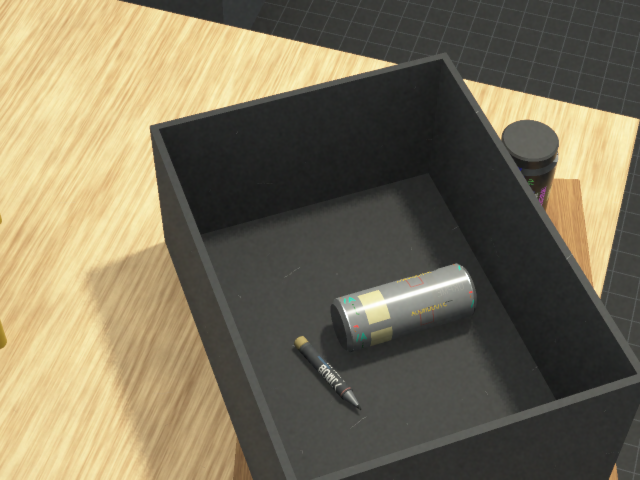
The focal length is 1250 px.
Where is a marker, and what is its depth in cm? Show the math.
Position in the image: (326, 371)
Opposite edges: (297, 339), (361, 409)
Size in pixels = sqrt((361 - 297)^2 + (409 - 339)^2) = 95 px
Real size ≈ 9.4 cm
Depth = focal length * real size / size in pixels = 1250 * 9.4 / 95 = 123.7 cm
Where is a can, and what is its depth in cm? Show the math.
Position in the image: (403, 307)
Opposite edges: (334, 328), (473, 286)
Size in pixels = sqrt((473 - 334)^2 + (328 - 286)^2) = 145 px
Real size ≈ 13.9 cm
Depth = focal length * real size / size in pixels = 1250 * 13.9 / 145 = 119.8 cm
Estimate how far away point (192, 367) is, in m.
1.190
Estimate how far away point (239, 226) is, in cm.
129.4
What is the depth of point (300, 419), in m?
1.151
